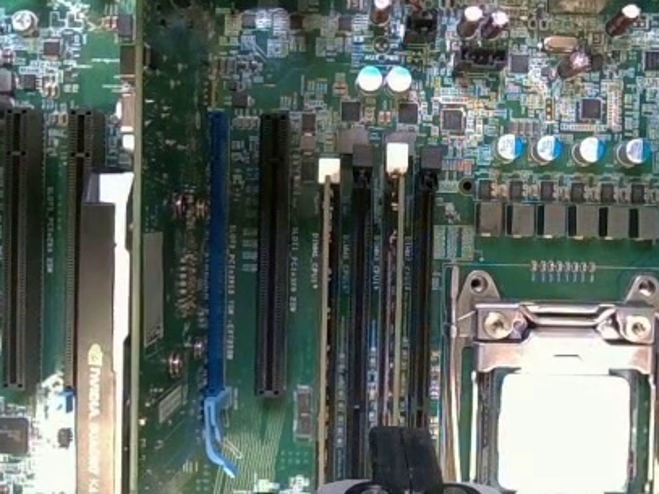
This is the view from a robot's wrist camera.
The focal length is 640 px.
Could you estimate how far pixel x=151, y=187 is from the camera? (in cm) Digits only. 14.8
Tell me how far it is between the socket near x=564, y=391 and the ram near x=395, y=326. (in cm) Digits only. 5.8
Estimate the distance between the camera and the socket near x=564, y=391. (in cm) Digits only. 20.3
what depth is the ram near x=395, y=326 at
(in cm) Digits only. 20.7
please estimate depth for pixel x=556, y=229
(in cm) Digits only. 20.3
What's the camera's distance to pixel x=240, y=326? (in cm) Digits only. 21.2
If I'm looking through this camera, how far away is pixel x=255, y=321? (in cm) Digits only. 21.2
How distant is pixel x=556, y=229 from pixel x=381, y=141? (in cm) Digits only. 6.3
